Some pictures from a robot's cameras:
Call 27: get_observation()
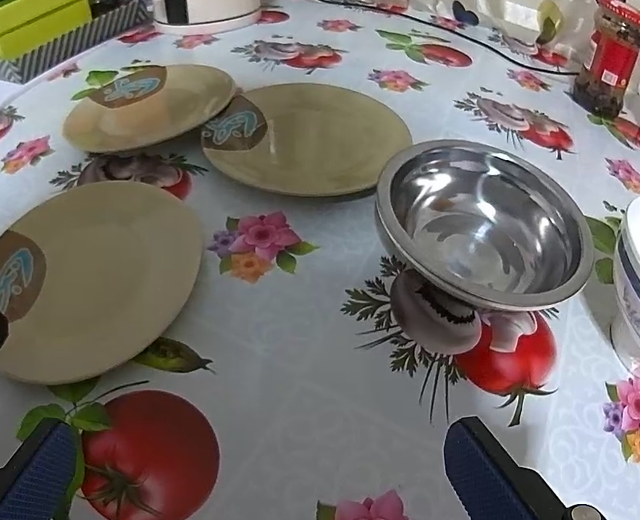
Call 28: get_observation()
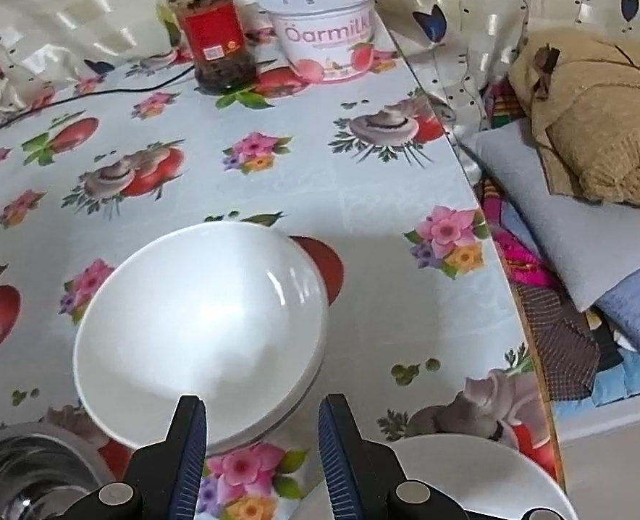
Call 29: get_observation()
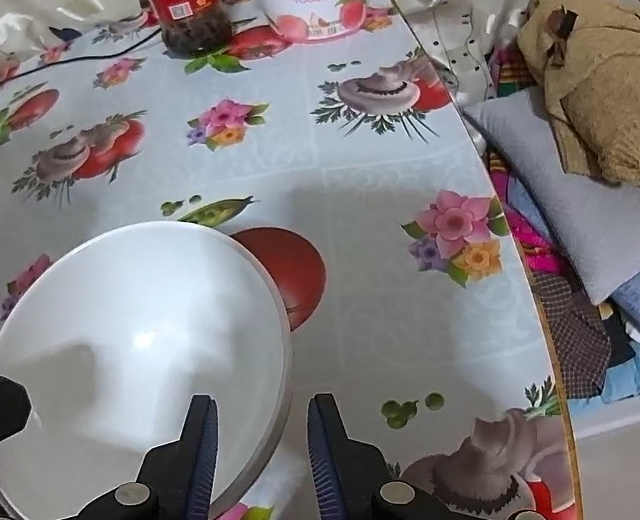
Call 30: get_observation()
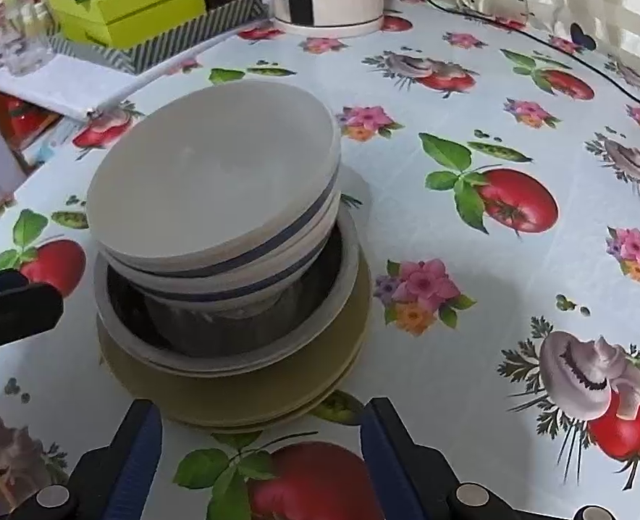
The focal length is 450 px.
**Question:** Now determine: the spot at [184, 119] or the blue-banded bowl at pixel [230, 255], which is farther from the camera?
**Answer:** The spot at [184, 119].

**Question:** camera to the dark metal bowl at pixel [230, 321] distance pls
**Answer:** 189 mm.

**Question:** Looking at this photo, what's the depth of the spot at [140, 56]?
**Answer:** 462 mm.

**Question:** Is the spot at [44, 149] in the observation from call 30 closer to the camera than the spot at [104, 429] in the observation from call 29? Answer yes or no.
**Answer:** No.

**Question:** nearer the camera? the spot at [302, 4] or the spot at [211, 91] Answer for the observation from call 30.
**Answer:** The spot at [211, 91].

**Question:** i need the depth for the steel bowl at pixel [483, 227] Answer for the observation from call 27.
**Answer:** 274 mm.

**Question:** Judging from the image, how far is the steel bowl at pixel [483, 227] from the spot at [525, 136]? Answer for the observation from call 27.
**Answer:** 152 mm.

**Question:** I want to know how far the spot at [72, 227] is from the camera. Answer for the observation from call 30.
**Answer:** 310 mm.

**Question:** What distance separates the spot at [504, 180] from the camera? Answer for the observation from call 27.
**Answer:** 263 mm.

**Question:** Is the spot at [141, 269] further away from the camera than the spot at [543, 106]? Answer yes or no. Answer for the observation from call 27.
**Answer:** No.

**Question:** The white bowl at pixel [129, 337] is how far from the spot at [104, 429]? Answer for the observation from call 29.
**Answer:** 38 mm.

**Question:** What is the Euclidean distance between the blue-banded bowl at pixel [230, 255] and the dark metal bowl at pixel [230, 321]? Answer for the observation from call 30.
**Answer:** 52 mm.

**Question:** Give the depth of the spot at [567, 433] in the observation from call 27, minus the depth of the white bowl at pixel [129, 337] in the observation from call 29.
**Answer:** 28 mm.

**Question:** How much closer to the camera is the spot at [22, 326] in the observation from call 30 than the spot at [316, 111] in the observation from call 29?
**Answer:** 156 mm.

